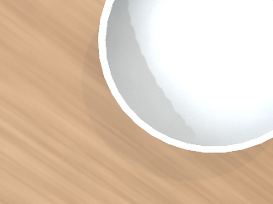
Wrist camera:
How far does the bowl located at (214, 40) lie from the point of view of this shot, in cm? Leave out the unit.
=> 23.5
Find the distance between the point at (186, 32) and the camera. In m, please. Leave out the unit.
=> 0.235
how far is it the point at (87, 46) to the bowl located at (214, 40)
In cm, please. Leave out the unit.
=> 6.0
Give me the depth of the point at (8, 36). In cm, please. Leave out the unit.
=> 25.2
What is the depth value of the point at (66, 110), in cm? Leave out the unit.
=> 26.2
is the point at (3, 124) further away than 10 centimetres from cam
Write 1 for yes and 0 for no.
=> 1
